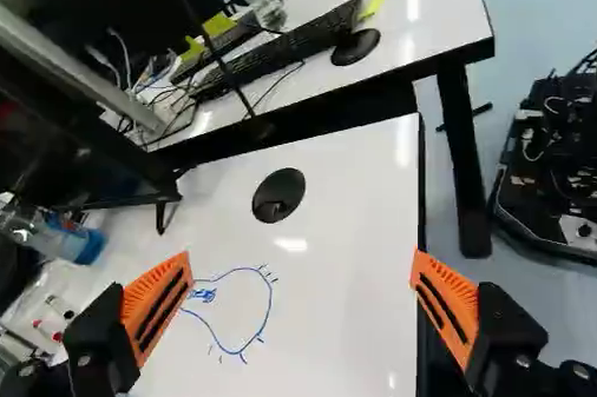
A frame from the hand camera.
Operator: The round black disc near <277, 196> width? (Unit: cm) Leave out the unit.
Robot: 8.9
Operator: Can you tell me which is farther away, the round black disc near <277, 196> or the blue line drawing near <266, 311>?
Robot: round black disc
